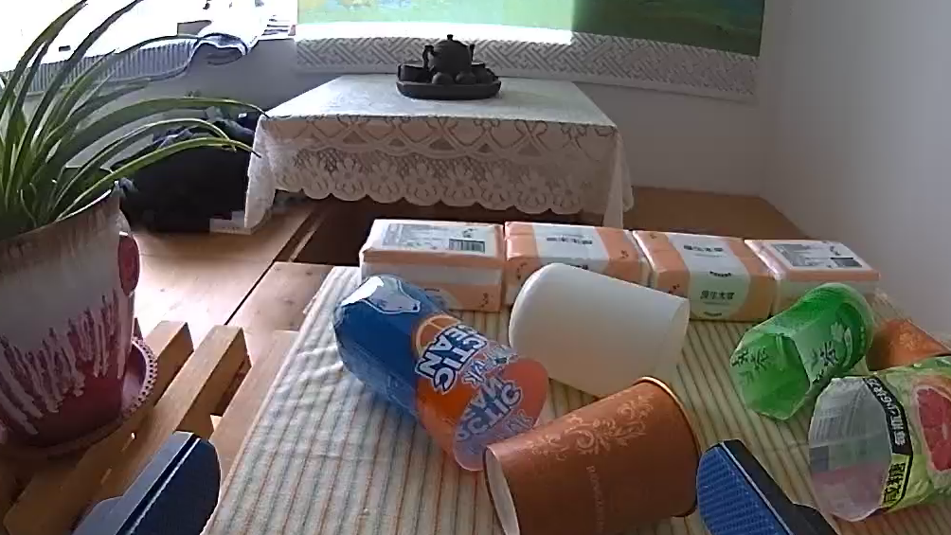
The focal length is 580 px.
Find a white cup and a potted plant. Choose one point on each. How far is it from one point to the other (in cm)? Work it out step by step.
White cup: at (601, 332), depth: about 32.8 cm
Potted plant: at (22, 259), depth: about 23.7 cm
Difference in the image plane: about 30.8 cm
Depth difference = 32.8 - 23.7 = 9.1 cm
Straight-line distance = sqrt(difference in the image plane^2 + depth difference^2) = sqrt(30.8^2 + 9.1^2) = 32.1 cm
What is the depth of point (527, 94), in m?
1.370
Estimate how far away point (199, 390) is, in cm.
38.3
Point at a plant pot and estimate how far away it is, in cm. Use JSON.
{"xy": [27, 320], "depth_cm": 24.5}
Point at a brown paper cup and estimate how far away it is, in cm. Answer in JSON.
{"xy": [617, 465], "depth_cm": 23.1}
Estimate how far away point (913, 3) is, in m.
0.950
